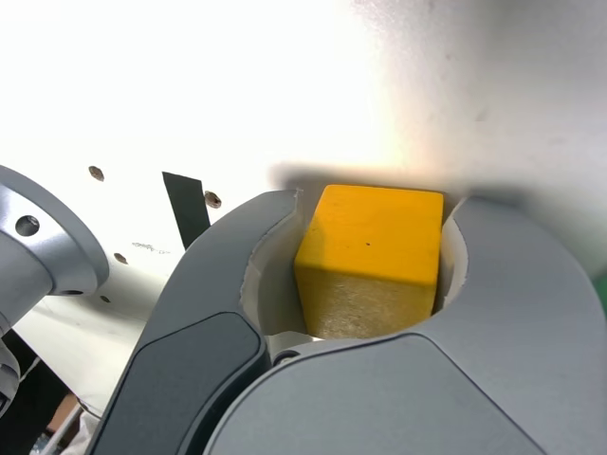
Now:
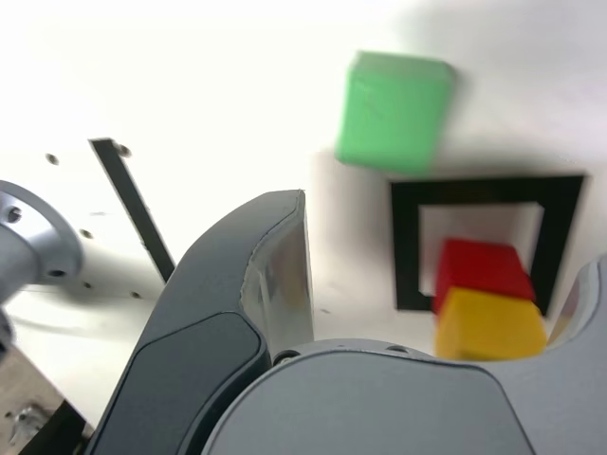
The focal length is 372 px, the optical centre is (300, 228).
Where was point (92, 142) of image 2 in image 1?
[167, 175]
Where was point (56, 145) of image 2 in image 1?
[112, 164]
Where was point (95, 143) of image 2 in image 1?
[170, 177]
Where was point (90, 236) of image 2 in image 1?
[125, 261]
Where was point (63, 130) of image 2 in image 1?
[127, 147]
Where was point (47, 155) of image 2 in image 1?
[92, 168]
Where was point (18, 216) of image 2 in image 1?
[37, 229]
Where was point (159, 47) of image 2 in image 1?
[343, 101]
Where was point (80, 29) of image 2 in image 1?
[209, 30]
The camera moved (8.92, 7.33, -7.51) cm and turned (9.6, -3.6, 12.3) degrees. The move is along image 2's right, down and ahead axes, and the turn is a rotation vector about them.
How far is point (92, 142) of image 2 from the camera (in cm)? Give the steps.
Same point in image 1: (167, 175)
Lens distortion: small
Corrected for the turn = (167, 175) rotated by (-9.6, 3.6, -12.3) degrees = (192, 264)
Parallax in y = 264 - 142 = 122 px
Pixels from centre = 264 - 228 = 36 px
Depth = (focal length * move down - pixels from centre * move ahead) / parallax = (372 * 7.33 - 36 * (-7.51)) / 122 = (2726.76 - (-270.36)) / 122 = 2997.12 / 122 = 24.6 cm
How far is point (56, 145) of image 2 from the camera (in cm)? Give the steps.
Same point in image 1: (112, 164)
Lens distortion: small
Corrected for the turn = (112, 164) rotated by (-9.6, 3.6, -12.3) degrees = (139, 265)
Parallax in y = 265 - 145 = 120 px
Pixels from centre = 265 - 228 = 37 px
Depth = (focal length * move down - pixels from centre * move ahead) / parallax = (372 * 7.33 - 37 * (-7.51)) / 120 = (2726.76 - (-277.87)) / 120 = 3004.63 / 120 = 25.0 cm
